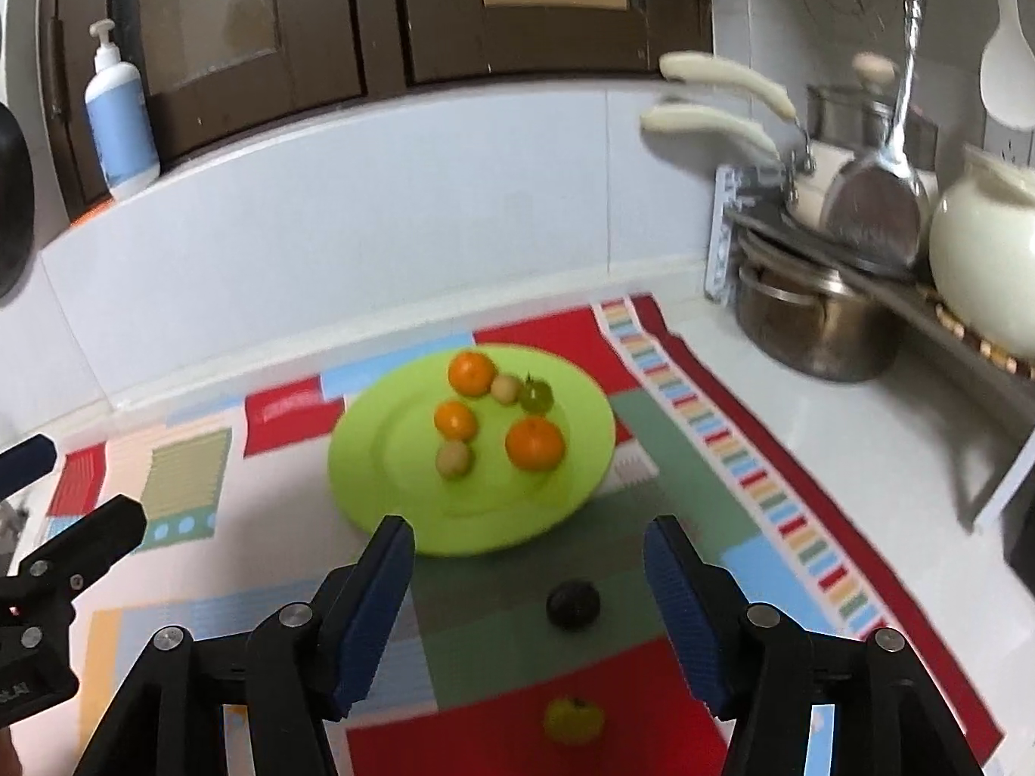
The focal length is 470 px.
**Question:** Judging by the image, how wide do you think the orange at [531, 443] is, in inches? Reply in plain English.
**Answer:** It measures about 1.6 in.

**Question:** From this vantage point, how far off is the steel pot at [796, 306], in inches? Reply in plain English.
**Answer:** 14.3 in or so.

